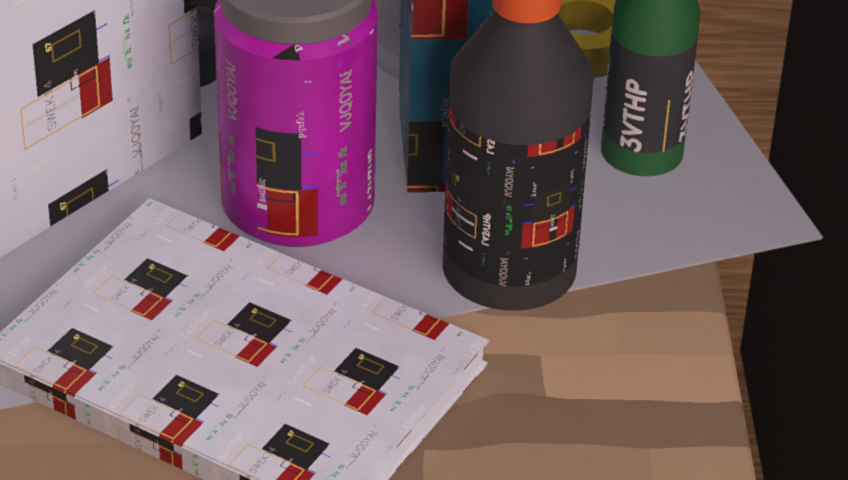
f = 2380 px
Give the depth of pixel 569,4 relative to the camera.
approximately 128.1 cm
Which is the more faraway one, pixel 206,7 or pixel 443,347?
pixel 206,7
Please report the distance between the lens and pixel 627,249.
approximately 115.3 cm
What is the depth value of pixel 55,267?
approximately 113.2 cm
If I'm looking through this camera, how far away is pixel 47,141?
approximately 112.3 cm
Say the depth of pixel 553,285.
approximately 111.5 cm
